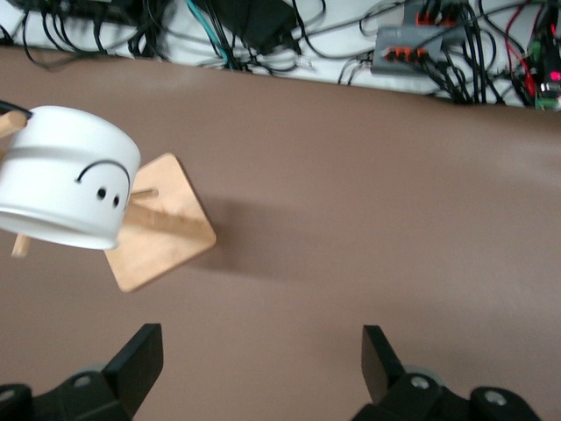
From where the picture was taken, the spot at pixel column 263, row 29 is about fifty-four centimetres away.
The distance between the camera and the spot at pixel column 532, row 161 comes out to forty-eight centimetres.
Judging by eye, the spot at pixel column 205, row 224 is fifty centimetres from the camera.
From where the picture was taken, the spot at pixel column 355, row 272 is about forty-eight centimetres away.
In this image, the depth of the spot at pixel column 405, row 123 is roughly fifty-one centimetres.
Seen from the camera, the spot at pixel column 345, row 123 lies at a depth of fifty-two centimetres.
